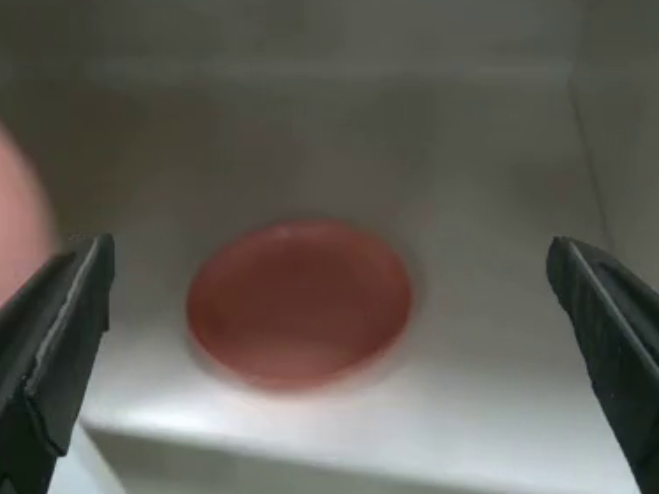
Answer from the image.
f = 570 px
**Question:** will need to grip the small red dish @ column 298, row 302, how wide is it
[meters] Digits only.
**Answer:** 0.170

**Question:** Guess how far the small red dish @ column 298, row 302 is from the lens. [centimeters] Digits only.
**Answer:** 44.6

